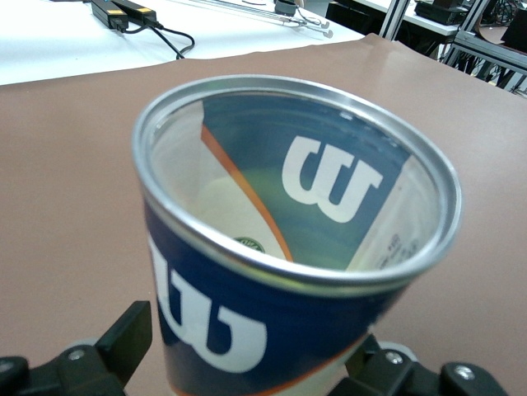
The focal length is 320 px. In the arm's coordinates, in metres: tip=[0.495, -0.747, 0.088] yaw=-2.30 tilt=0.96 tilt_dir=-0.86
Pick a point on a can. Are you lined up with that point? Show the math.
Can: at (288, 248)
Where the gripper would land if lowered vertically: (228, 385)
Error right in the image ≈ 0.015 m
Error up in the image ≈ 0.022 m
Image right, in the arm's axes = (cos(yaw), sin(yaw)) = (cos(-2.30), sin(-2.30)) = (-0.666, -0.746)
Image up, in the arm's axes = (-sin(yaw), cos(yaw)) = (0.746, -0.666)
Move = error right × image right + error up × image up = 0.015 × (-0.666, -0.746) + 0.022 × (0.746, -0.666) = (0.006, -0.026) m
New position = tip + move = (0.495, -0.747) + (0.006, -0.026) = (0.501, -0.773) m
Length of the move = √(0.006² + (-0.026)²) = 0.027 m
Lined up (within 0.02 m)? 0.027 ≥ 0.02, so no
